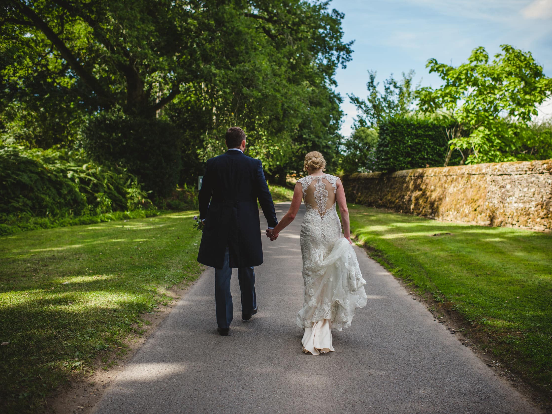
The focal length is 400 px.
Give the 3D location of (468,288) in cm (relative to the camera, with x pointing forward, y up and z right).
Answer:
(599, -122, 290)

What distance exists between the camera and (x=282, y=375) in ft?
11.5

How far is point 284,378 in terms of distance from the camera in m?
3.44

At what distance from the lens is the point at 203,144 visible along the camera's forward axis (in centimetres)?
2338

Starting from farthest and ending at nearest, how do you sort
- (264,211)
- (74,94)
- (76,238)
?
1. (74,94)
2. (76,238)
3. (264,211)

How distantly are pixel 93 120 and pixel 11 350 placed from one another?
16769mm

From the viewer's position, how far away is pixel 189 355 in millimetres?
3877

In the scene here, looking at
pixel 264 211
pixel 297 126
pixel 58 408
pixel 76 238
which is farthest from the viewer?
pixel 297 126

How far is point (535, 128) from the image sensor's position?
2830cm

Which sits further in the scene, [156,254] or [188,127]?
[188,127]

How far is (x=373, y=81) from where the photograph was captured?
4611 centimetres

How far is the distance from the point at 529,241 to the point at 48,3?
18.4 m

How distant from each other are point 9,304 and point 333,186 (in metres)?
4.11

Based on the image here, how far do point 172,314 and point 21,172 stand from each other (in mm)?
10964

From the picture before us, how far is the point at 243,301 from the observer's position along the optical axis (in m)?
4.93

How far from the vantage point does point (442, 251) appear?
883 cm

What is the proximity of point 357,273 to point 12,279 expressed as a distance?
5.21 m

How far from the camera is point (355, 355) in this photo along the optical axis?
3.94m

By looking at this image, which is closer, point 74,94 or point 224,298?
point 224,298

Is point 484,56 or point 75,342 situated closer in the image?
point 75,342

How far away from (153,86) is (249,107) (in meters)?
5.16

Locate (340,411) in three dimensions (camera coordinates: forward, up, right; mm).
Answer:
(2932, -1490, 470)

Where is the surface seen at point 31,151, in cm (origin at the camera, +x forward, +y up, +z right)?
(1621, 222, -970)
